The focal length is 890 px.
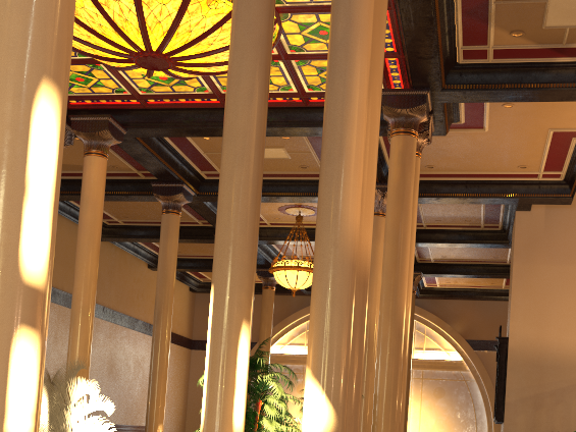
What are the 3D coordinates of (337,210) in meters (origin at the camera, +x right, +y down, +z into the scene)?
(0.39, -0.04, 7.06)

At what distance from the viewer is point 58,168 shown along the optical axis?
3.98m

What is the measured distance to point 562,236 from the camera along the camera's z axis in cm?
1723

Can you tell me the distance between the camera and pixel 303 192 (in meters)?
17.6

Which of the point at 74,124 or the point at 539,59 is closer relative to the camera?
the point at 539,59

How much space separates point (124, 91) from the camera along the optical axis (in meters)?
13.7

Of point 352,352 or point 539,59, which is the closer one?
point 352,352

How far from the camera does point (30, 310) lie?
374cm

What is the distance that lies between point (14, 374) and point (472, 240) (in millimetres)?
17652

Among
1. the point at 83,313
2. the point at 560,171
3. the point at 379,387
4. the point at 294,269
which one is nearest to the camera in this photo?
the point at 379,387

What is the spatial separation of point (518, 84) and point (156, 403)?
866 centimetres

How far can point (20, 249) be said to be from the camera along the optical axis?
148 inches

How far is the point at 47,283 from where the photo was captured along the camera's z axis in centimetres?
384

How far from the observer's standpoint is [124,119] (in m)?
14.4

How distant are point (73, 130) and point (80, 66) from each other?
52.3 inches

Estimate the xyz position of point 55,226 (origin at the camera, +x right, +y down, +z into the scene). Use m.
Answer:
(-1.00, 0.05, 3.94)

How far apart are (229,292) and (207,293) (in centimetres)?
2339

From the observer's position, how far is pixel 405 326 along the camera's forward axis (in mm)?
12349

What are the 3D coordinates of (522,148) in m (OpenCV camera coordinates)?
(3.85, -1.09, 14.97)

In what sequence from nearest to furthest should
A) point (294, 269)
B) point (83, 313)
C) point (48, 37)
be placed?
point (48, 37)
point (83, 313)
point (294, 269)

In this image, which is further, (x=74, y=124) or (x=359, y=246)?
(x=74, y=124)

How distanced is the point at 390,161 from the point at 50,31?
27.8ft

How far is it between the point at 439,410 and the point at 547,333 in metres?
11.4
